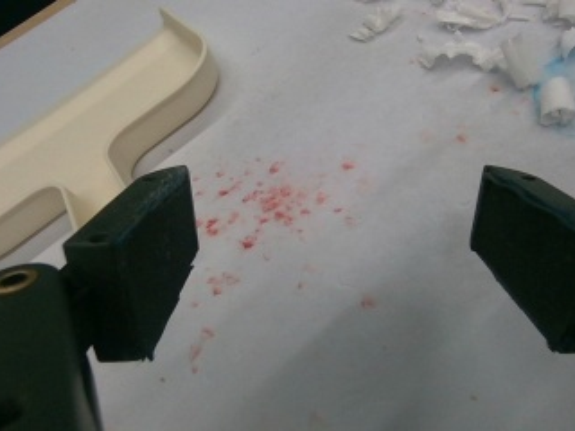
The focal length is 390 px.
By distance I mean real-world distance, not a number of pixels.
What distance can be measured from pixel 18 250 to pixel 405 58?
0.206 meters

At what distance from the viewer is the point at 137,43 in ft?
0.904

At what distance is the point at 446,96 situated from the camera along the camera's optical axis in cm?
16.1

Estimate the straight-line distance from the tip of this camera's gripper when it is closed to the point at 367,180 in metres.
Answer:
0.049

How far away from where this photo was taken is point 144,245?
0.265 feet

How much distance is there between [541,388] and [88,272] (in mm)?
112

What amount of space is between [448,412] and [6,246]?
0.201 metres

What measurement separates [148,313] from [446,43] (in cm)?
17.3

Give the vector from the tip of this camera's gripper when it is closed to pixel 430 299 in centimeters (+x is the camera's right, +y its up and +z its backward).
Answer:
(3.3, -3.1, -1.3)

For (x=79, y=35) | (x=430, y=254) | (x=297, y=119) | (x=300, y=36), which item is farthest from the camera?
(x=79, y=35)

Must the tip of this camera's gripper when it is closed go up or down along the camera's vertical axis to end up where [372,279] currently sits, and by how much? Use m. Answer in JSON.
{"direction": "down", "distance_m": 0.026}

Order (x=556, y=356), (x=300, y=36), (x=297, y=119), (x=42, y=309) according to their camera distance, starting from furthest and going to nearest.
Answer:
(x=300, y=36) → (x=297, y=119) → (x=556, y=356) → (x=42, y=309)

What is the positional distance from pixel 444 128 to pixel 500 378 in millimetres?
94

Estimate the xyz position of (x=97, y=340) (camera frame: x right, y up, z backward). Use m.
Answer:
(-0.037, -0.024, -0.078)

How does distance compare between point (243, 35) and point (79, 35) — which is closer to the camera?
point (243, 35)

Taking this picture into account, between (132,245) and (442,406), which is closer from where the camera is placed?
(132,245)

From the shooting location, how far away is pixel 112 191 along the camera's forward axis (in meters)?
0.195

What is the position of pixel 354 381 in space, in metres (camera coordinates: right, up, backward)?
(0.020, -0.050, -0.115)

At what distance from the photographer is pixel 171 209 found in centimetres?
9.4

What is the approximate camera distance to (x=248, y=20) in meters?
0.245

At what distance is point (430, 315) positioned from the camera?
0.386 ft

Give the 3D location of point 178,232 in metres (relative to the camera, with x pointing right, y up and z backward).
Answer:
(-0.026, -0.004, -0.097)

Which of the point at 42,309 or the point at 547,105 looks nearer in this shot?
the point at 42,309

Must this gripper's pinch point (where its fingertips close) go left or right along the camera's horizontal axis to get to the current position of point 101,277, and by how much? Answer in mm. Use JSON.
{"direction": "left", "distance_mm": 46}

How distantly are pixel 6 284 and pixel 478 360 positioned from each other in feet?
0.371

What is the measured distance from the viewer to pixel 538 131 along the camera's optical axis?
138mm

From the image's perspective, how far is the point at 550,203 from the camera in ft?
0.239
